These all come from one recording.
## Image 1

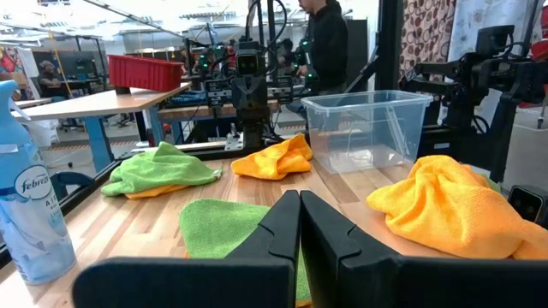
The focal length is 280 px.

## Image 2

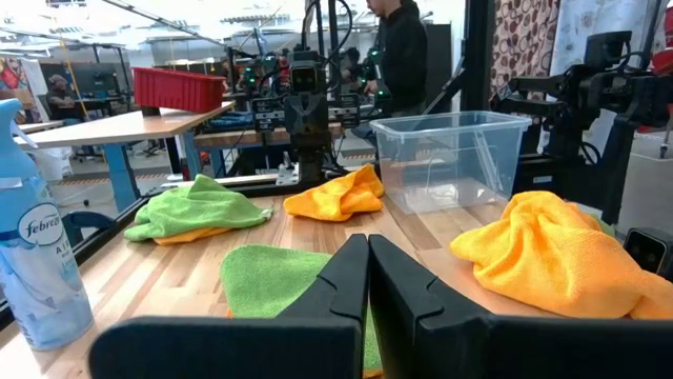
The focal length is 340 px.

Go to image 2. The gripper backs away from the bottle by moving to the right.
